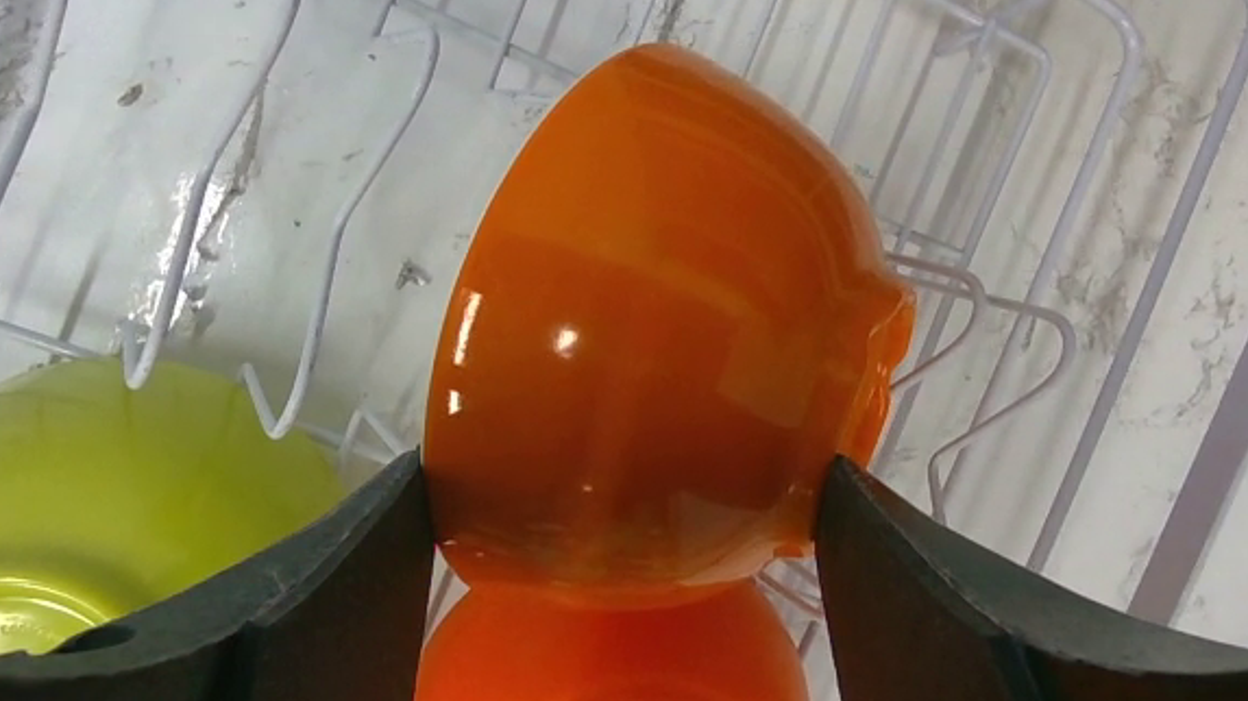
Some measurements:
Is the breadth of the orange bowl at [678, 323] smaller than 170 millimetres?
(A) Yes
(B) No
(A) Yes
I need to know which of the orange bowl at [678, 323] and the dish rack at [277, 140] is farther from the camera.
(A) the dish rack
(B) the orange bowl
(A) the dish rack
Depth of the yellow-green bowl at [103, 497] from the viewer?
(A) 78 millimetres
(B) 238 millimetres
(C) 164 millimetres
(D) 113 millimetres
(C) 164 millimetres
